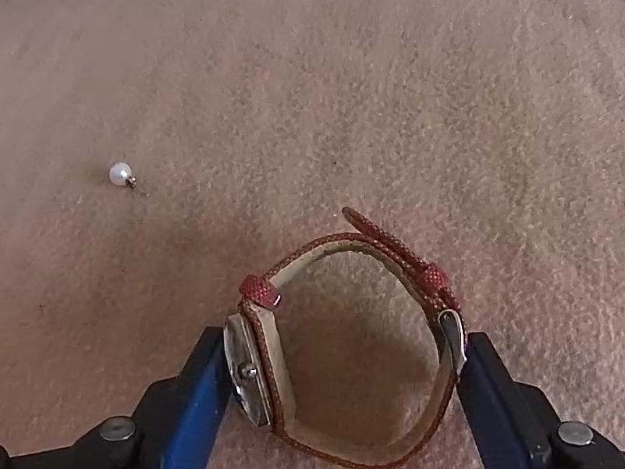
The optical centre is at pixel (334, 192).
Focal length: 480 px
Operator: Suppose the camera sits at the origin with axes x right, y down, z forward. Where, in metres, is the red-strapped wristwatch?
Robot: (-0.021, 0.030, 0.111)
